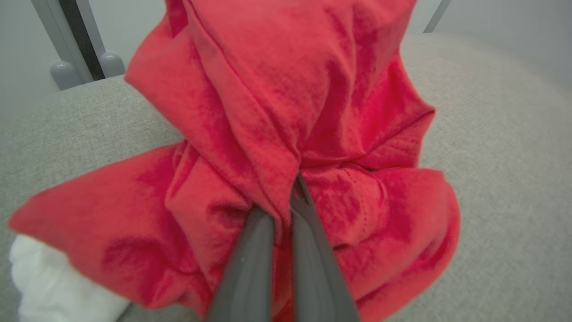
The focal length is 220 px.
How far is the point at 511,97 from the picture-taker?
0.851 feet

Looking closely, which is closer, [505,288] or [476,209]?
[505,288]

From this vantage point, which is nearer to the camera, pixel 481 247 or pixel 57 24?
pixel 481 247

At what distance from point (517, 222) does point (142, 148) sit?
0.249 metres

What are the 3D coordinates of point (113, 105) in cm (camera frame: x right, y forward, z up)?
(-13.2, 16.6, 4.2)

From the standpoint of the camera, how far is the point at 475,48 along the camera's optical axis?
0.390m

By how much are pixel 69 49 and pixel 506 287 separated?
62.7 cm

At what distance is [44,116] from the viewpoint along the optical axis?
15.7 cm

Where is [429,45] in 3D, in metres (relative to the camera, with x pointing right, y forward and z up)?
(0.243, 0.355, 0.192)

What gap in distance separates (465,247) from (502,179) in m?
0.082

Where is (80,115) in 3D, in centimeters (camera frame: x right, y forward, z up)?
(-15.1, 15.6, 3.3)

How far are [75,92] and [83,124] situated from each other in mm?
60

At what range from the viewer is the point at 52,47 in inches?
13.84

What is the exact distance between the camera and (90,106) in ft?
0.541

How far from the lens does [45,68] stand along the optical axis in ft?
1.193

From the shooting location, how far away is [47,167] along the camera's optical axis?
0.125 metres

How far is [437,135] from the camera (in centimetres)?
18.1

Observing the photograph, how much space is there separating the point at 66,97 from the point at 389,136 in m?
0.249

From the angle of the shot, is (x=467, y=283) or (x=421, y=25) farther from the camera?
(x=421, y=25)

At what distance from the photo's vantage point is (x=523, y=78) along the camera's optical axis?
32.3 cm

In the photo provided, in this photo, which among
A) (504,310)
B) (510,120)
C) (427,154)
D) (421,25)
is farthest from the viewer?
(421,25)

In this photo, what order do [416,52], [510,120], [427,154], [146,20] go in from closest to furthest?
1. [427,154]
2. [510,120]
3. [416,52]
4. [146,20]

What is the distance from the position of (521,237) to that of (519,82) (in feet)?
1.021
